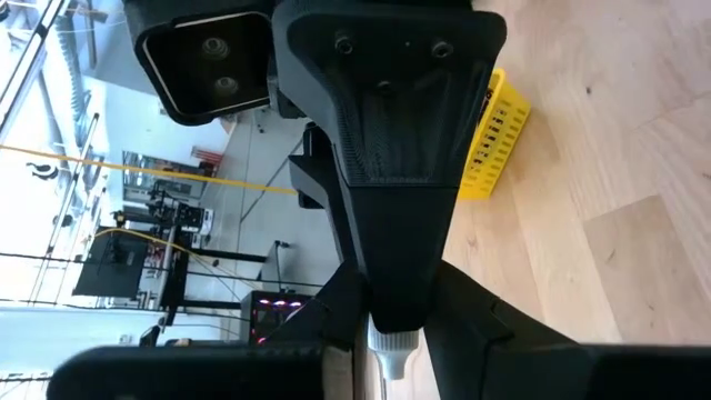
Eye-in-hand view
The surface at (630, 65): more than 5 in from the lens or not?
yes
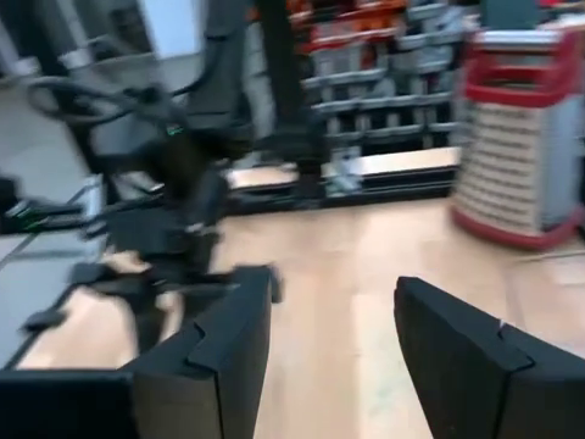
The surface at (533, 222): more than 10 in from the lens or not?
yes
